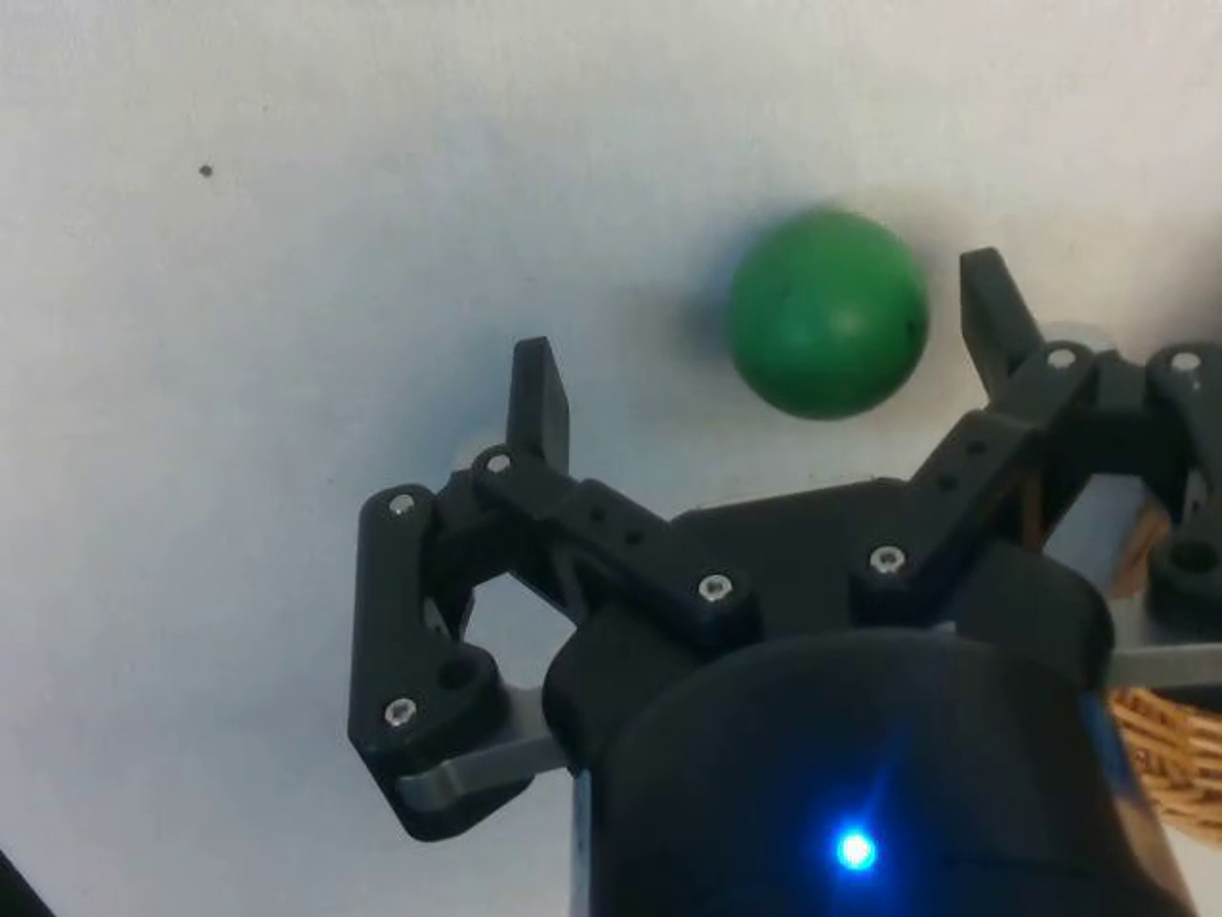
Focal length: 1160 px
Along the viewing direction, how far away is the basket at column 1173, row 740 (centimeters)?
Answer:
27.8 cm
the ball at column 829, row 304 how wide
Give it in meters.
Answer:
0.039 m
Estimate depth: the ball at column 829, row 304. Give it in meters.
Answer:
0.224 m
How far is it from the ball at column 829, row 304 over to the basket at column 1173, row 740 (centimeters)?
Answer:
14.3 cm
